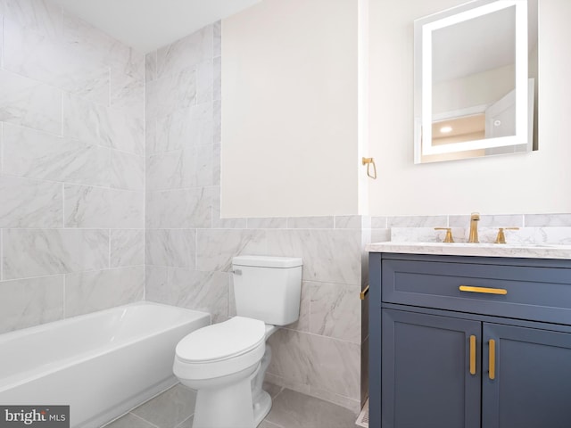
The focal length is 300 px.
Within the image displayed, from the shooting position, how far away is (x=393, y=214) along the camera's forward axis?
179 cm

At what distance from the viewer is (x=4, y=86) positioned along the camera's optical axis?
173 cm

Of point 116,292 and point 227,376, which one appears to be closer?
point 227,376

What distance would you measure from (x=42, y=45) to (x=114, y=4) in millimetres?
526

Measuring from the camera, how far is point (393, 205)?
1.80m

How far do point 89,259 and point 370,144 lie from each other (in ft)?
6.90

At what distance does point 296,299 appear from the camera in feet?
5.76

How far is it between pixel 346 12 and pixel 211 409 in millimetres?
2144

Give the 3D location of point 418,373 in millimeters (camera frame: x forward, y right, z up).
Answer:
(1175, 525, -627)

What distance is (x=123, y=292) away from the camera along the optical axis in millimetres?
2355

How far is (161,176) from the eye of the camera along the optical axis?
2438 millimetres

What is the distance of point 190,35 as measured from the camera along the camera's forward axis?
7.57 feet

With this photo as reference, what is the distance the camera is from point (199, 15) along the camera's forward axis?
2.10m

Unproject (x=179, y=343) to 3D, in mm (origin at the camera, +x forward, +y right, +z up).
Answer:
(1367, -484, -594)

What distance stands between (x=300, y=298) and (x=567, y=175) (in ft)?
4.80

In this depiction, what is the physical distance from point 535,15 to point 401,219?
3.84 ft

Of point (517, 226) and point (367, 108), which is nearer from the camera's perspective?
point (517, 226)

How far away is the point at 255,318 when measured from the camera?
177cm

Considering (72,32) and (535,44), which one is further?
(72,32)

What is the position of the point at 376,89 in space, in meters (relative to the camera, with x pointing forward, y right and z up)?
(1.86, 0.57, 0.78)

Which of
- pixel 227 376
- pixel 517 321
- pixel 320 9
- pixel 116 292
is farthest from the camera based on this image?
pixel 116 292

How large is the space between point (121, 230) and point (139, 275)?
410mm

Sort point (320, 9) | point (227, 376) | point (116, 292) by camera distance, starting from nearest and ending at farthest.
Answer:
1. point (227, 376)
2. point (320, 9)
3. point (116, 292)
